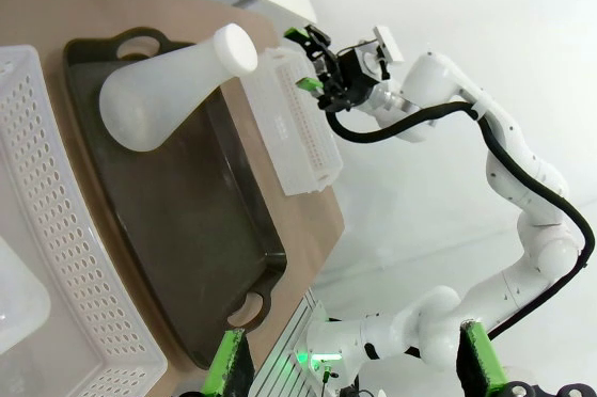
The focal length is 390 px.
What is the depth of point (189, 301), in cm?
42.8
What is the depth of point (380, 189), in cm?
183.3
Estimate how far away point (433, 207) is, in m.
1.80
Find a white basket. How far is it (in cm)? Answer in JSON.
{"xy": [293, 126], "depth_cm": 68.9}
